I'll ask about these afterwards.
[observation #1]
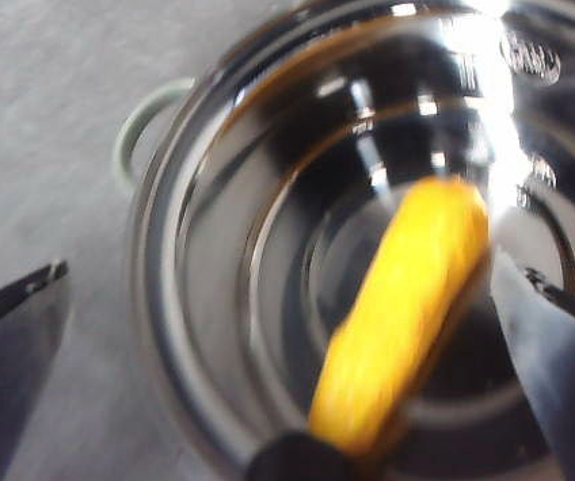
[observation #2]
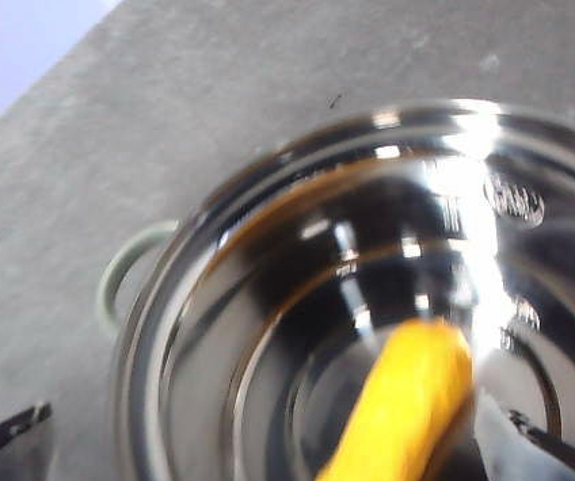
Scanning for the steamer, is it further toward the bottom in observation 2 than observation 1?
Yes.
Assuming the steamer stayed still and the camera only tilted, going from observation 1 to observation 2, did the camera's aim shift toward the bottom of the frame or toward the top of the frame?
Toward the top of the frame.
